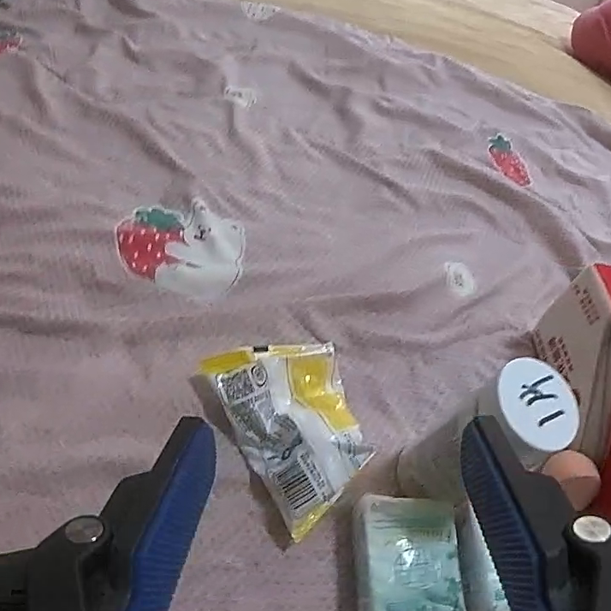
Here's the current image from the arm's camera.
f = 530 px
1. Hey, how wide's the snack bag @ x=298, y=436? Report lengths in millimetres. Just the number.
62
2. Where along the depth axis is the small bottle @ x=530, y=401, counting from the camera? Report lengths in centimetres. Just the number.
22.4
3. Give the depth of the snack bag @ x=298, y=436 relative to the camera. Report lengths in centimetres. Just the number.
25.8
